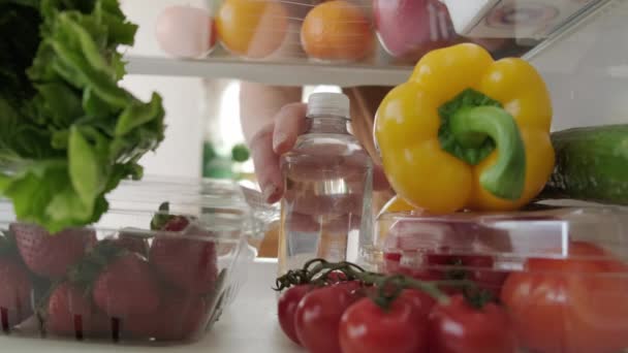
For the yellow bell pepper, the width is 8.8 cm.
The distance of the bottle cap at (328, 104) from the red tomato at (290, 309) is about 14.9 cm.
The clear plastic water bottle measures 5.8 cm across.
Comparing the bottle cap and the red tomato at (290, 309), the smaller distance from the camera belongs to the red tomato.
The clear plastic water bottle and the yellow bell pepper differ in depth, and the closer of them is the yellow bell pepper.
